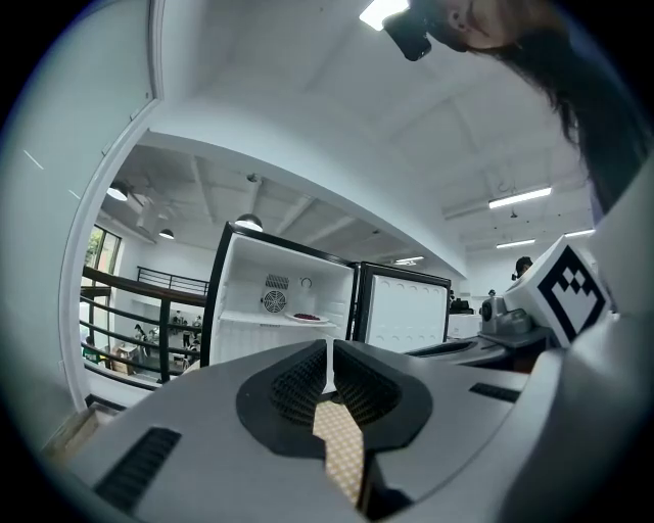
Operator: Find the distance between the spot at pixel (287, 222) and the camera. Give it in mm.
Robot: 4310
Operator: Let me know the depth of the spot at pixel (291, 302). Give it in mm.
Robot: 588
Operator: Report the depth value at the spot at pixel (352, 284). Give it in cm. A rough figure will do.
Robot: 50
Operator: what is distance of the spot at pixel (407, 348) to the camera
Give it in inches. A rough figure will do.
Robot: 18
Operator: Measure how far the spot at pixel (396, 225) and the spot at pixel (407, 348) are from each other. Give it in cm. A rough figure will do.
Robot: 202
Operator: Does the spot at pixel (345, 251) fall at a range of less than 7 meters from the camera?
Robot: Yes.
